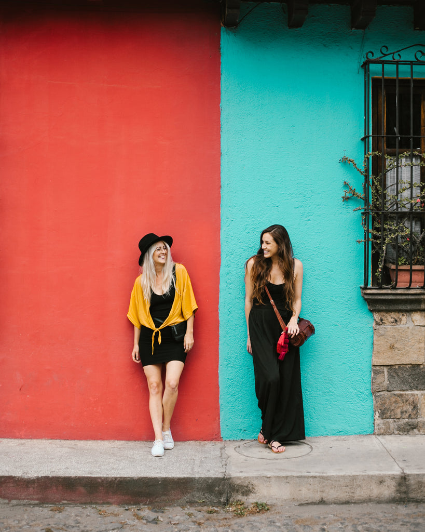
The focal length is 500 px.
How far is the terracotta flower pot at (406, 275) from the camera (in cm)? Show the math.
Opposite edges: (386, 265), (424, 267)
Real span ≈ 34.6 cm
Apparent span = √((424 − 386)² + (267 − 265)²) = 38 px
Distance = focal length × real span ÷ apparent span = 500 × 34.6 ÷ 38 = 455.3 cm
